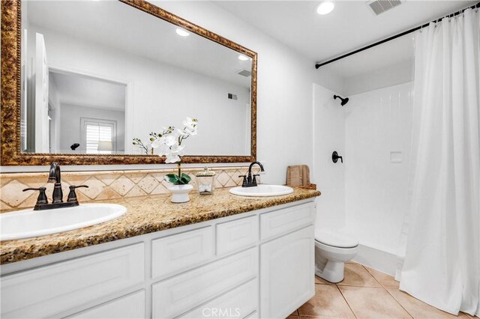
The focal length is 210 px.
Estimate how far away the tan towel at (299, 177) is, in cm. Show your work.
Endpoints: (286, 175), (309, 175)
True size ≈ 24.2 cm
Apparent size = 309 − 286 = 23 px
Depth = focal length × true size ÷ apparent size = 210 × 24.2 ÷ 23 = 221.0 cm
